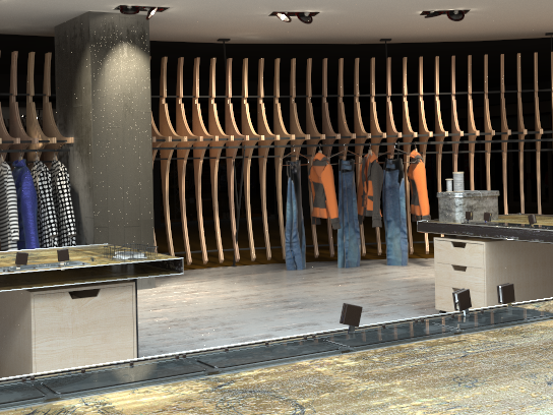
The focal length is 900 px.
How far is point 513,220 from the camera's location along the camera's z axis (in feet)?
23.8

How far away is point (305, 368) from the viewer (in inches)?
92.3

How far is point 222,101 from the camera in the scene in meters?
18.6

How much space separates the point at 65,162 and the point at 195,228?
7.90 m

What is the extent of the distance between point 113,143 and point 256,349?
6698 mm

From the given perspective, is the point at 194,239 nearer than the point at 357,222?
No

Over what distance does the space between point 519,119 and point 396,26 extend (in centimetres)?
196

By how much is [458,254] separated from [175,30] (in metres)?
4.78

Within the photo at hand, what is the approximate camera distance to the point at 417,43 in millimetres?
12861

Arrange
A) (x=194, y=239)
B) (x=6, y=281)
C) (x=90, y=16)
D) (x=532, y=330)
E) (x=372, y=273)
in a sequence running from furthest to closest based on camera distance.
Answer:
(x=194, y=239), (x=372, y=273), (x=90, y=16), (x=6, y=281), (x=532, y=330)

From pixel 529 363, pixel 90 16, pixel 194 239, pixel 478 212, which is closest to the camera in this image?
pixel 529 363

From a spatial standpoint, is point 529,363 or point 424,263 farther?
point 424,263

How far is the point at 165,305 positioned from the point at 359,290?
1889mm

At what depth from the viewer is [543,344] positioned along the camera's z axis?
256 centimetres

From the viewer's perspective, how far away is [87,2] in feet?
27.3

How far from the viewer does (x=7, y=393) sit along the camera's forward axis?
2132mm

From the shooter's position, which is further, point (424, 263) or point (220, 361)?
point (424, 263)

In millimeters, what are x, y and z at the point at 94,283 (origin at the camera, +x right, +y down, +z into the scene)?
(-992, 409, 4951)

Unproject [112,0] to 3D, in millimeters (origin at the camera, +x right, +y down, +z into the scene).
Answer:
(-1512, -1905, 8226)

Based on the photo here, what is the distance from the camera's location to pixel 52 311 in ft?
15.5

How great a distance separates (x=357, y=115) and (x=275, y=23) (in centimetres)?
184

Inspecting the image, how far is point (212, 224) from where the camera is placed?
18.4 metres

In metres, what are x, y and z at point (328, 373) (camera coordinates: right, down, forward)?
(0.13, 0.41, 2.28)
